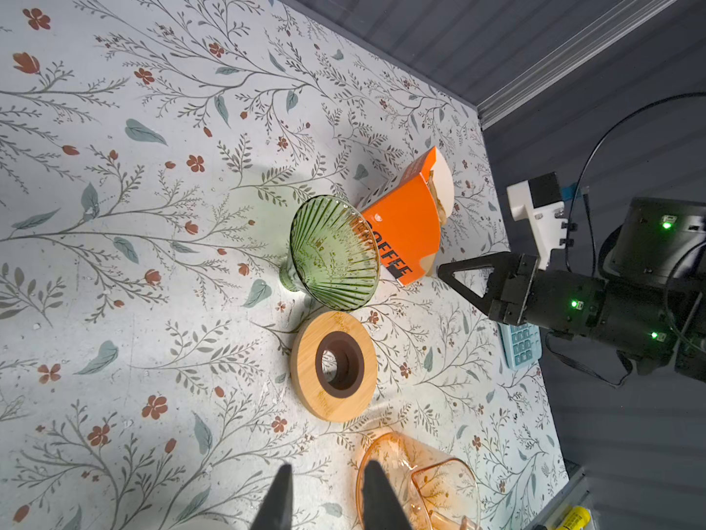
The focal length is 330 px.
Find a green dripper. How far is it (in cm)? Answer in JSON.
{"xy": [333, 254], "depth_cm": 33.1}
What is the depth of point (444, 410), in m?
0.44
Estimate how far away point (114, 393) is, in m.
0.23
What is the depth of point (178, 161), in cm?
29.6
